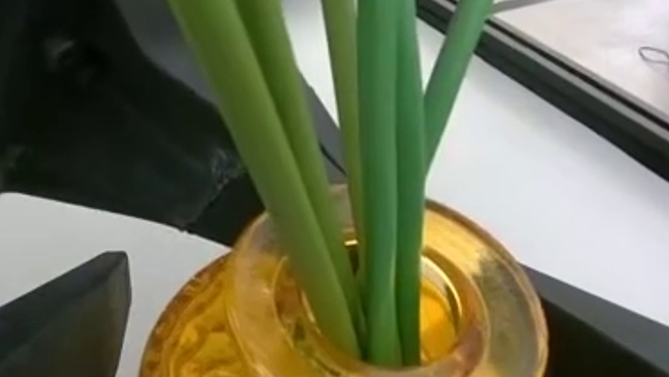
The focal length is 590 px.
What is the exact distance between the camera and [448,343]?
8.3cm

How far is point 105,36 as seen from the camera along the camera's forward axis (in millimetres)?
94

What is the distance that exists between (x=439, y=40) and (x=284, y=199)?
306mm

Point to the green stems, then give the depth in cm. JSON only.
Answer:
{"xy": [370, 118], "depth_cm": 7.2}

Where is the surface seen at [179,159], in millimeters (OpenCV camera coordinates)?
(-30, -5, 108)

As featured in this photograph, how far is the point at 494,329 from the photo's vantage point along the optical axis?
0.271 feet

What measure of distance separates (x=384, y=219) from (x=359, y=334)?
0.02 meters

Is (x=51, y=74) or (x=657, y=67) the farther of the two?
(x=657, y=67)

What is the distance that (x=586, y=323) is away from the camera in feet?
0.27

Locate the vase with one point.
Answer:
(361, 370)

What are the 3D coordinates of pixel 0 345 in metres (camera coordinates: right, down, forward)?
(-0.039, 0.018, 0.063)

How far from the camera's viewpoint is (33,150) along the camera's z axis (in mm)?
106

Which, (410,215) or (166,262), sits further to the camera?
(166,262)

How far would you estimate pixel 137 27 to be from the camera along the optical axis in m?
0.09

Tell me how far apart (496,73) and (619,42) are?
7.696ft

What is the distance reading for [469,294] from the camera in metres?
0.09

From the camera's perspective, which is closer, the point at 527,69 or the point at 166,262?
the point at 166,262

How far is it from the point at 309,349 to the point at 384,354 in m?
0.01

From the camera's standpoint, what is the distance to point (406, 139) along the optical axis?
0.249ft
